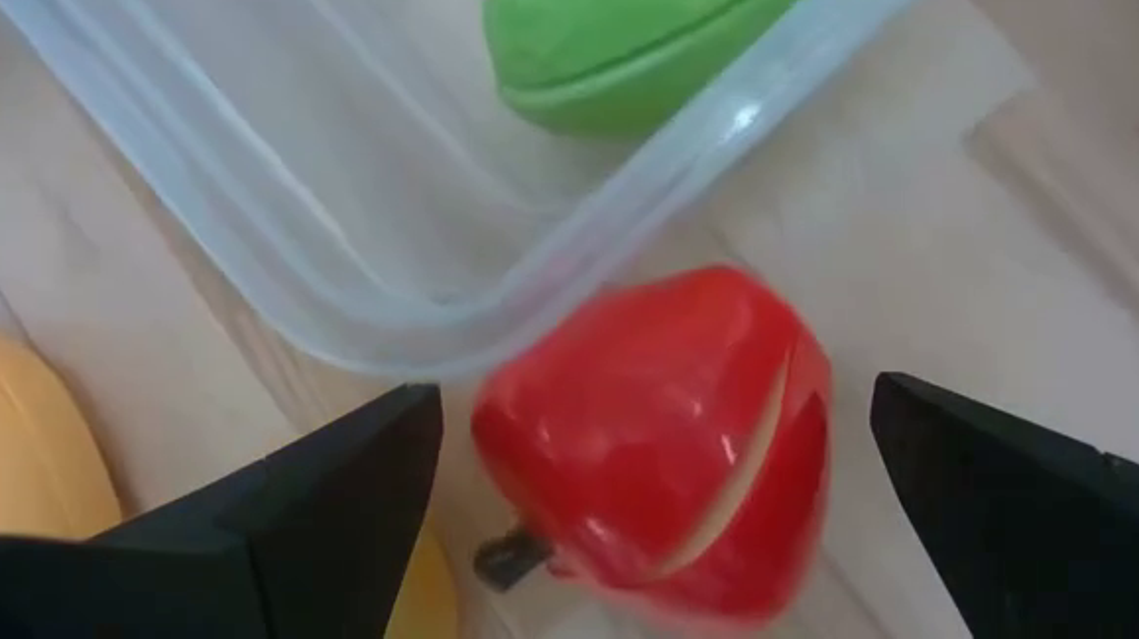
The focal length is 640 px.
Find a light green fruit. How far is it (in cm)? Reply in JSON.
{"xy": [646, 10], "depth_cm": 9.5}
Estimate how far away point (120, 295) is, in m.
0.16
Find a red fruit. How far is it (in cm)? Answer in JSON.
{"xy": [656, 443], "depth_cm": 8.6}
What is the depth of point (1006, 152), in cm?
13.1
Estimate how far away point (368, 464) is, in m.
0.08
